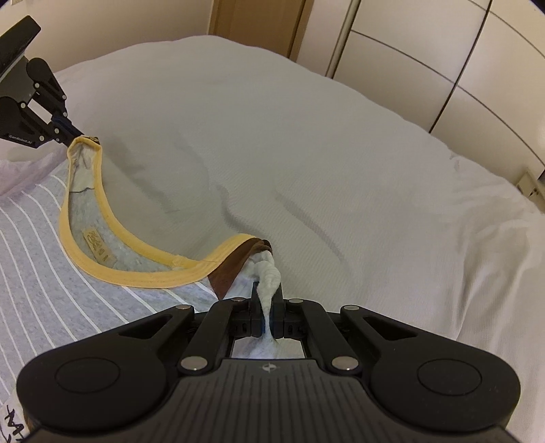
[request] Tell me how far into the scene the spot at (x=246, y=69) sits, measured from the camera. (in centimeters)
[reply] About 56 centimeters.
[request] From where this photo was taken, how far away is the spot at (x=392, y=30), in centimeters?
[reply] It's roughly 119 centimeters from the lens.
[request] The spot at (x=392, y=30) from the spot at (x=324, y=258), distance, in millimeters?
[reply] Just about 1881 millimeters.
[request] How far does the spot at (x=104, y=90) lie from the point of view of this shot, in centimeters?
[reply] 39 centimeters.
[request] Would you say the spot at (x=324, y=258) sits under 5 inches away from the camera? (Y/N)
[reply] N
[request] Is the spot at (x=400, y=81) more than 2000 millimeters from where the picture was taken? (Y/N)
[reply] N
